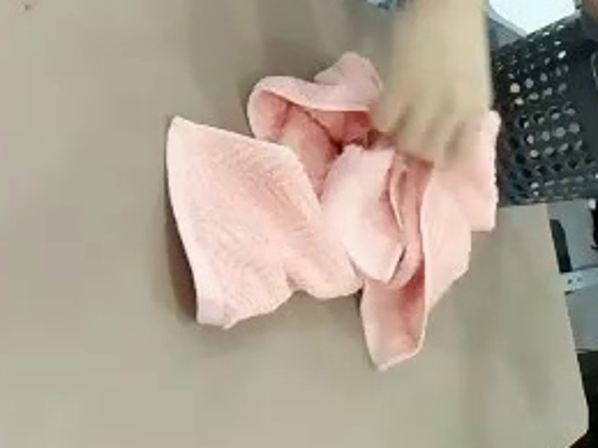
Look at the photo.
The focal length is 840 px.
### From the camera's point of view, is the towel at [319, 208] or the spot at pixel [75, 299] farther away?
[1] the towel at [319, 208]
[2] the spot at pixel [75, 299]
1

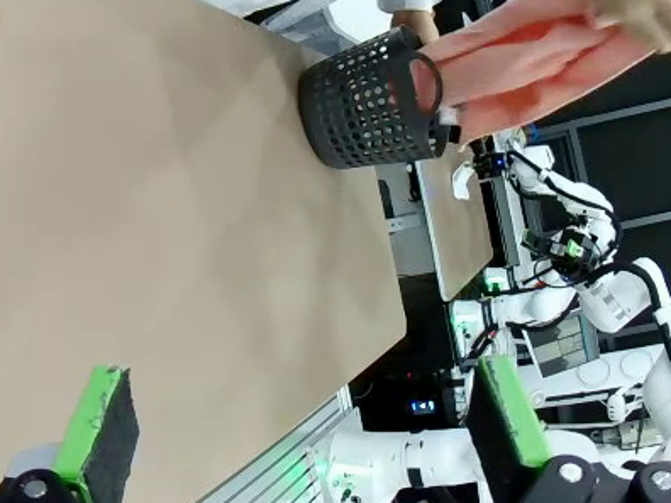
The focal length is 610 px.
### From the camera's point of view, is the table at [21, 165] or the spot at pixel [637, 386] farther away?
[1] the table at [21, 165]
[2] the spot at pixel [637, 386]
2

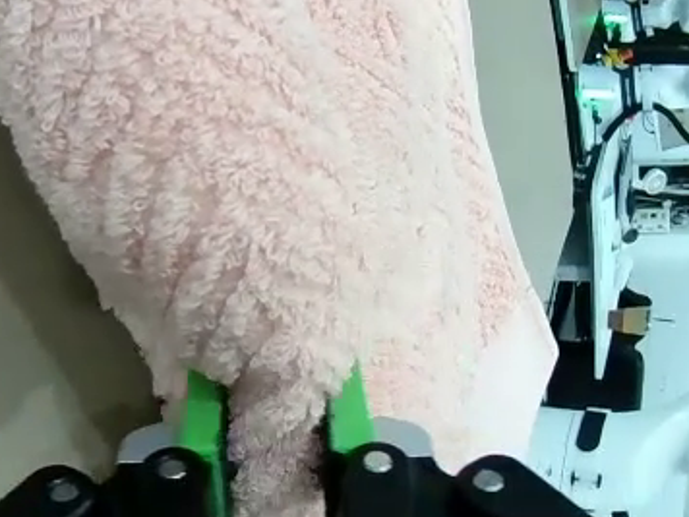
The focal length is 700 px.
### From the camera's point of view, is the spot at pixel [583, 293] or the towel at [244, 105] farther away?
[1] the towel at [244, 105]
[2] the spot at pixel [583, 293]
2

